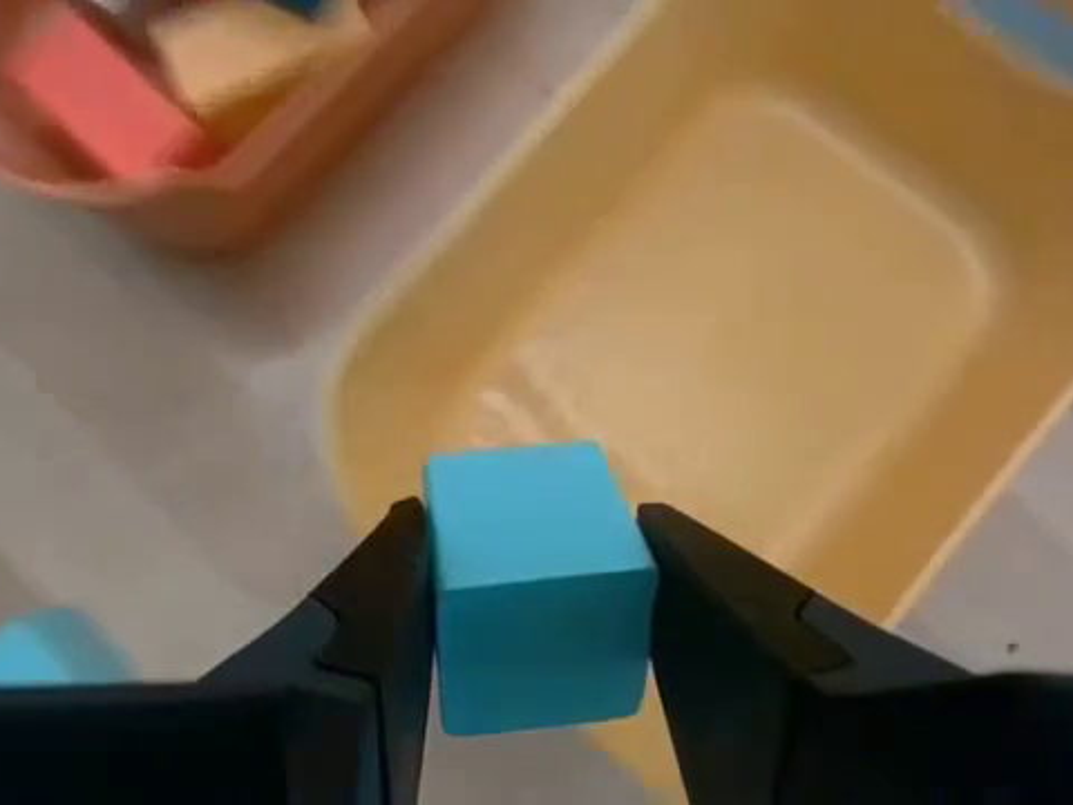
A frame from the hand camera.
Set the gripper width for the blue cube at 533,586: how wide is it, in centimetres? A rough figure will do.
3 centimetres
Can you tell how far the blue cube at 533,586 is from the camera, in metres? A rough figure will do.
0.09 metres
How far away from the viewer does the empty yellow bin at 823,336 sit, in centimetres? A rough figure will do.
23 centimetres
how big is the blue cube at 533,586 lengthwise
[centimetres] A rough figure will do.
4 centimetres
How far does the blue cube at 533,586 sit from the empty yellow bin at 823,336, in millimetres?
180 millimetres
